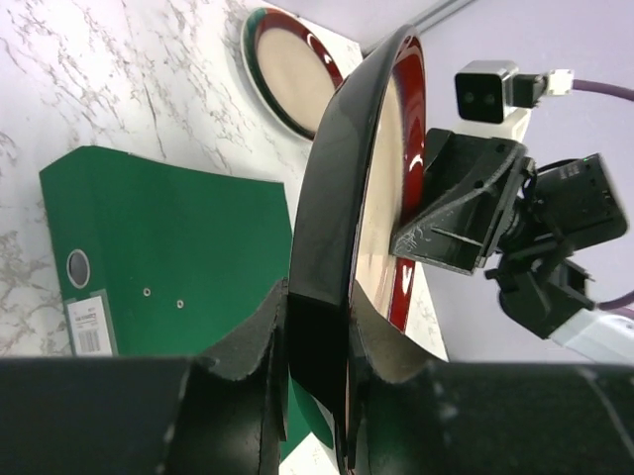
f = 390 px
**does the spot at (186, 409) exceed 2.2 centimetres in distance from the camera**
Yep

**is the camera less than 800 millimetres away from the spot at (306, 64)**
Yep

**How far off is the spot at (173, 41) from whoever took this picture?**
46.4 centimetres

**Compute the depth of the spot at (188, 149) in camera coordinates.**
44.6 centimetres

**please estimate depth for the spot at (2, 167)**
30.9 centimetres

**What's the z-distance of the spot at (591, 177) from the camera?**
30.6 centimetres

